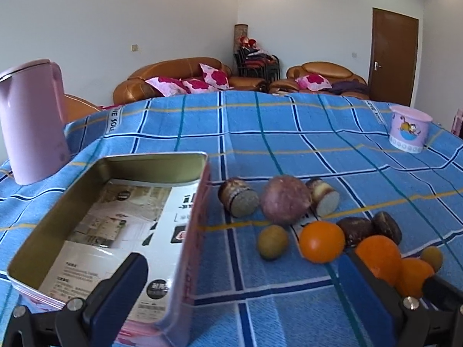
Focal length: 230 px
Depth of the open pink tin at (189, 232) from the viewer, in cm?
15.6 cm

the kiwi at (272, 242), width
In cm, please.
2.9 cm

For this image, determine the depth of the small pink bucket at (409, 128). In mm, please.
369 mm

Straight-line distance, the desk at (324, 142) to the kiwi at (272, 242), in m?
0.286 m

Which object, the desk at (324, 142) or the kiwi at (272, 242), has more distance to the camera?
the desk

